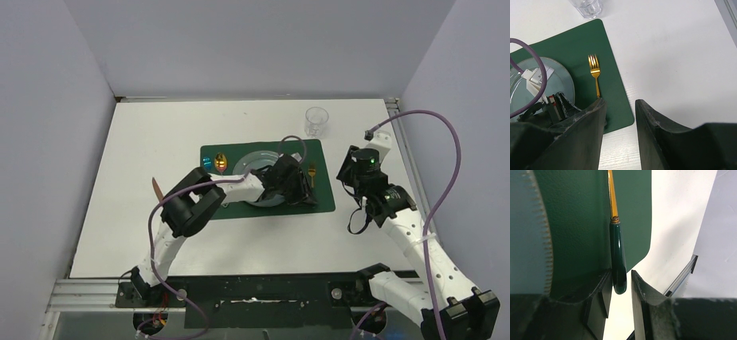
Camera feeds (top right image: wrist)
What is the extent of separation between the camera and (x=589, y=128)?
0.265 feet

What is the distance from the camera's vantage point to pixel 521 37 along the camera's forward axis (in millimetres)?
409

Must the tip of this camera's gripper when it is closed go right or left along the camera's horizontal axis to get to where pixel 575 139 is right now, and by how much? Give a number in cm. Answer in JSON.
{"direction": "left", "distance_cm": 1.7}

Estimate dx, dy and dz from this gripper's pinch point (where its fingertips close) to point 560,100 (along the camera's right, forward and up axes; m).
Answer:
(-0.112, 0.105, -0.012)

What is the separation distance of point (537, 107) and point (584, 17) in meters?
0.277

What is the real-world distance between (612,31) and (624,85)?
0.151 meters

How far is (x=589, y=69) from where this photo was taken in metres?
0.362

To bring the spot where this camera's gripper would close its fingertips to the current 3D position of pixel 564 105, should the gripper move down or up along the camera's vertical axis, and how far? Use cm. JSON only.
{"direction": "down", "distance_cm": 2.1}

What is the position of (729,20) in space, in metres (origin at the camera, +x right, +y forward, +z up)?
(0.273, 0.351, 0.161)

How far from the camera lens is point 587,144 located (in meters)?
0.076

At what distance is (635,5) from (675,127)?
387 millimetres

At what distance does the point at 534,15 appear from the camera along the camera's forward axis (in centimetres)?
41.7

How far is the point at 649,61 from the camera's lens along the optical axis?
1.134 feet

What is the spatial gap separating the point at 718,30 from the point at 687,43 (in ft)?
0.265

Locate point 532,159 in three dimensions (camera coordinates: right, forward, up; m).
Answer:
(-0.023, 0.036, -0.020)

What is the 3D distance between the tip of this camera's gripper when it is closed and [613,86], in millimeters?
198

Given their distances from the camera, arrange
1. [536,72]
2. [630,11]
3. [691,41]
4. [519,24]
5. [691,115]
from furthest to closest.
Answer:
1. [519,24]
2. [630,11]
3. [691,41]
4. [691,115]
5. [536,72]

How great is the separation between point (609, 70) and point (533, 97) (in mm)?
214

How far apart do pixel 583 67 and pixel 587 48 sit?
0.056m

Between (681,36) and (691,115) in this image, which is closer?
(691,115)

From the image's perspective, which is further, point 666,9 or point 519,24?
point 519,24

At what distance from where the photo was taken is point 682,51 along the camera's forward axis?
13.36 inches

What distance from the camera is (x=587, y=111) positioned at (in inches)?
3.93

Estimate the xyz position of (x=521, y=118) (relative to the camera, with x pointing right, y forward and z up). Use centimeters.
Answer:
(-16.7, 22.7, -5.8)

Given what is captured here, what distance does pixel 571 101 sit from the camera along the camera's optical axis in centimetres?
33.5

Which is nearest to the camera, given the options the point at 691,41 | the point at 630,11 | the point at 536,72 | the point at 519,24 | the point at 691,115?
the point at 536,72

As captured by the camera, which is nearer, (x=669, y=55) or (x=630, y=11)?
(x=669, y=55)
